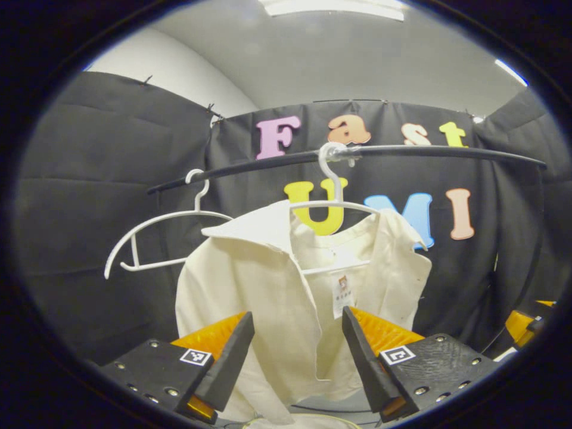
The depth of the point at (457,210) is 703 mm.
The range from the camera to the point at (211,97) is 1629 mm.
The camera is separated from the point at (403,224) by 253 mm.
The real-world distance between the point at (367,348) and the point at (403,224) is approximately 237 mm.
